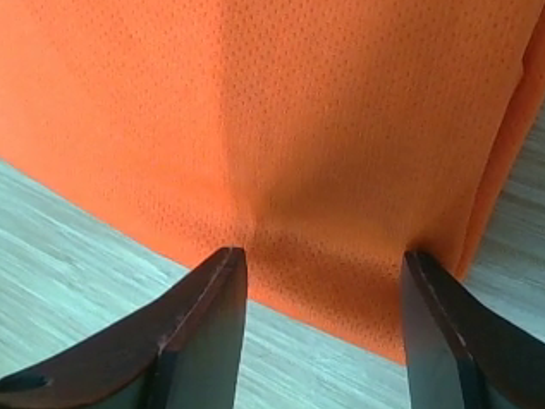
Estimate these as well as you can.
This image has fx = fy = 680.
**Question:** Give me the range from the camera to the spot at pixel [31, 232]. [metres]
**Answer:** Roughly 0.26 metres

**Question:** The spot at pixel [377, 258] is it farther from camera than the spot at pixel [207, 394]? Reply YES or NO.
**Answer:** YES

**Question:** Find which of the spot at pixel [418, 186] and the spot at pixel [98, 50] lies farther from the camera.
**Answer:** The spot at pixel [98, 50]

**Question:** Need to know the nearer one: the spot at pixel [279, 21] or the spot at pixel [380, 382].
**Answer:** The spot at pixel [279, 21]

